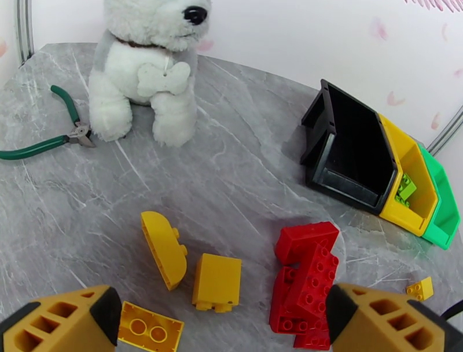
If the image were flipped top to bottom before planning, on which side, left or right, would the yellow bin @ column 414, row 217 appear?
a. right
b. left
a.
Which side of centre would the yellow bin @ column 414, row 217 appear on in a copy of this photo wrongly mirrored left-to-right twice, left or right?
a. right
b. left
a.
